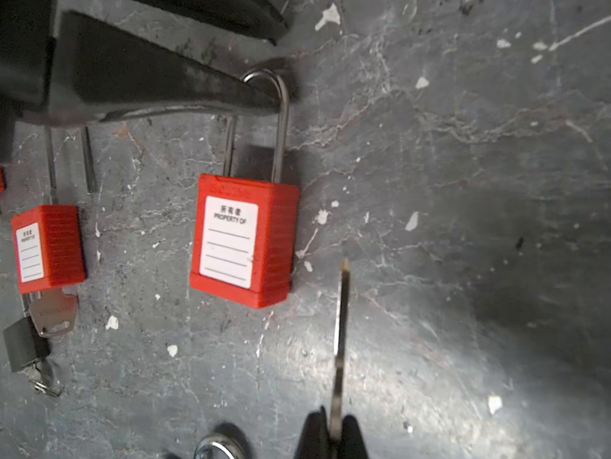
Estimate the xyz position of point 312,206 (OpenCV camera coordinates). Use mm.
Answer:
(3, -9, 155)

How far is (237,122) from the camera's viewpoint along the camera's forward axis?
173 mm

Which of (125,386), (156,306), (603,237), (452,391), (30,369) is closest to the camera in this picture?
(603,237)

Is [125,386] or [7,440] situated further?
[7,440]

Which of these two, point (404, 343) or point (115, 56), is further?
point (404, 343)

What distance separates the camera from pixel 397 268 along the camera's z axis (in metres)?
0.14

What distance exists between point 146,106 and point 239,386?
125 millimetres

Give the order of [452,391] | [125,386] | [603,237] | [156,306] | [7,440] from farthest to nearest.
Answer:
[7,440] > [125,386] > [156,306] > [452,391] > [603,237]

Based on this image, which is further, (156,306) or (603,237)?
(156,306)

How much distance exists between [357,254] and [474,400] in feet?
0.20

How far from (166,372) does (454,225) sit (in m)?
0.17

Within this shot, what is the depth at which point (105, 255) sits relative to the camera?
235 mm

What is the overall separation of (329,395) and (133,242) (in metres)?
0.13

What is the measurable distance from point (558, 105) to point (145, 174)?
0.622 feet

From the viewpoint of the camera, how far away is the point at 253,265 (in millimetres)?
148

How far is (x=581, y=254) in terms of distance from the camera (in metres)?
0.11

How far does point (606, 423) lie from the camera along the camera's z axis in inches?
4.26

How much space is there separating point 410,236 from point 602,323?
61mm

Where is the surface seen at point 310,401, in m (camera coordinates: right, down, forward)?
(0.003, 0.067, 0.164)

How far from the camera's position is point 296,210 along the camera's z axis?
0.516 ft

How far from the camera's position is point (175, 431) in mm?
212

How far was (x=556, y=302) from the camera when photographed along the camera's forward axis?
0.369 feet

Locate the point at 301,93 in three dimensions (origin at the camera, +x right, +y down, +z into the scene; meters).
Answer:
(-0.001, -0.052, 0.154)
